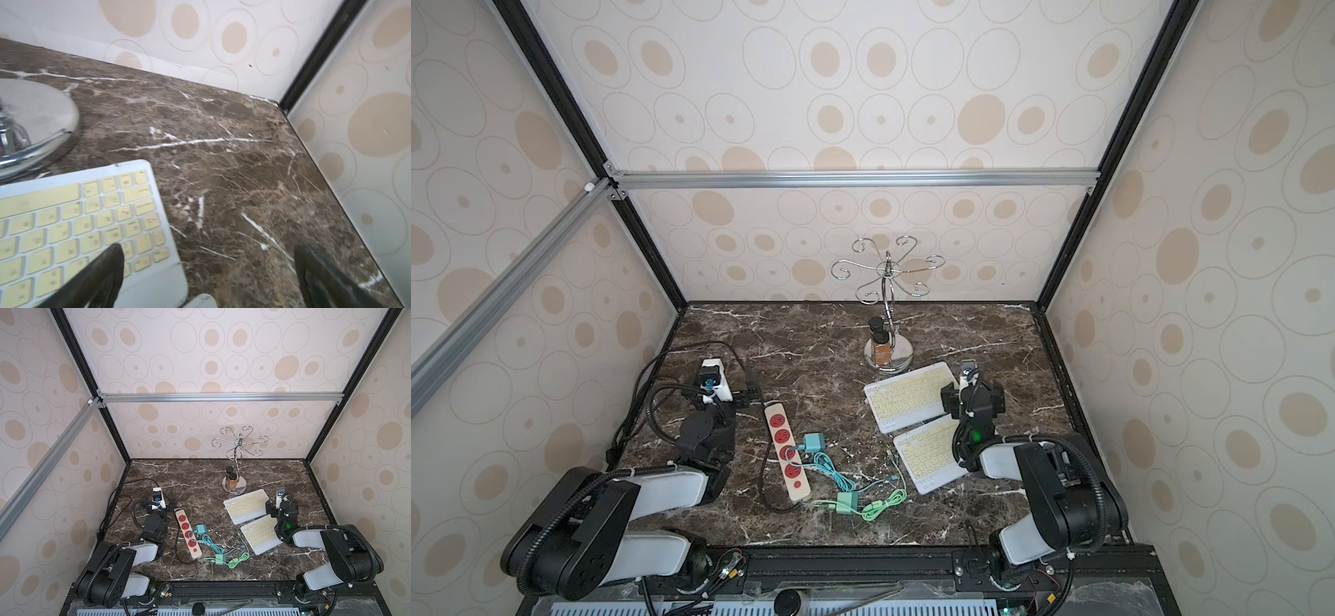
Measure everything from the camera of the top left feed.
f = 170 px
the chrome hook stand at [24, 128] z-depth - 18.7 centimeters
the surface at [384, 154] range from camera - 28.4 centimeters
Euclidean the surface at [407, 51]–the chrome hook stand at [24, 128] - 54.2 centimeters
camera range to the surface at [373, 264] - 22.1 centimeters
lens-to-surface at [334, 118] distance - 37.4 centimeters
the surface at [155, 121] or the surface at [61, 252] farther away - The surface at [155, 121]
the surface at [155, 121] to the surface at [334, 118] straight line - 37.8 centimeters
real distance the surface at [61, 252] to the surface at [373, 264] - 35.2 centimeters
